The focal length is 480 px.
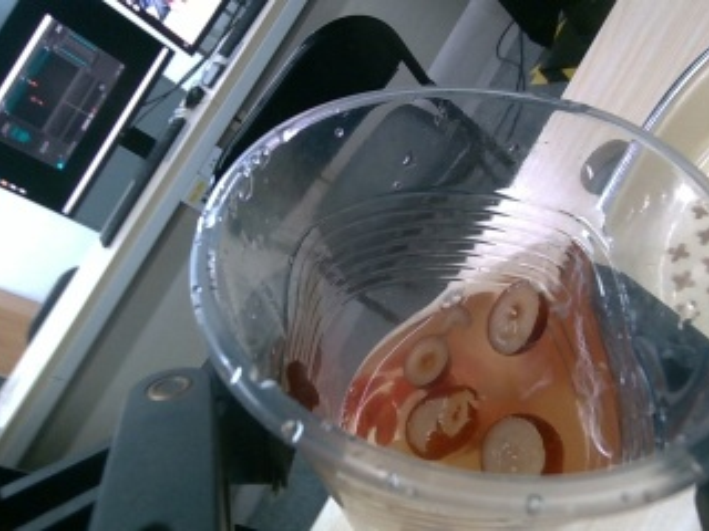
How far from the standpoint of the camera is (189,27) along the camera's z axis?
151.3cm

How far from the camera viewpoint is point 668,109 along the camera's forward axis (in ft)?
0.549

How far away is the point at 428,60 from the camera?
157.6 cm

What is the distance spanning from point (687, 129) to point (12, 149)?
1782mm

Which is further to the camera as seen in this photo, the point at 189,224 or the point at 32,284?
the point at 32,284

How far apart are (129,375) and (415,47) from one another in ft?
4.293

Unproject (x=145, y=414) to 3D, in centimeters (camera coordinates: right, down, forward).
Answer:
(-2.8, 2.0, 6.6)

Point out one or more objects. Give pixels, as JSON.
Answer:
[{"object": "clear cup", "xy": [490, 321]}, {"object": "red slices", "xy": [479, 388]}]

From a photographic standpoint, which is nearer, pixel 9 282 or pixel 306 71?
pixel 306 71

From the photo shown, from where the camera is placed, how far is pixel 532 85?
1.500 metres

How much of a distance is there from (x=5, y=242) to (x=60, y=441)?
74.8cm

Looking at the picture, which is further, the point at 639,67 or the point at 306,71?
the point at 306,71

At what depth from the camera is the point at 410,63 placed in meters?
0.856

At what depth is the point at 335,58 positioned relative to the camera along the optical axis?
2.502 ft

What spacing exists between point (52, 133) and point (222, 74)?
0.587 metres

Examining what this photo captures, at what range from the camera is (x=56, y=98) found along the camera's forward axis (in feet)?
4.904

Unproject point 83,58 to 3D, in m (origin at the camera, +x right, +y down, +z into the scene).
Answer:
(-0.791, -0.607, 1.472)

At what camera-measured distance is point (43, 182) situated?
1.570m
